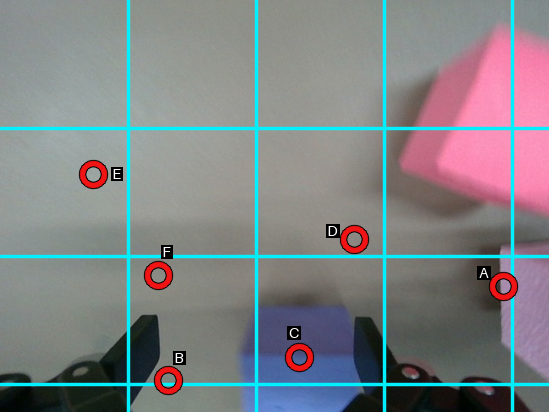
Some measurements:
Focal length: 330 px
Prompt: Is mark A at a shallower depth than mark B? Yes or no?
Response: yes

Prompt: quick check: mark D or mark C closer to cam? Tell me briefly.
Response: mark C

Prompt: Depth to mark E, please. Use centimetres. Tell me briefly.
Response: Around 21.8 cm.

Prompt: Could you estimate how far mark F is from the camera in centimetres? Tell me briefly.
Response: Somewhere near 22.2 cm.

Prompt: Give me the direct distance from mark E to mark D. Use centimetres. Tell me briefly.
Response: That's roughly 17.5 cm.

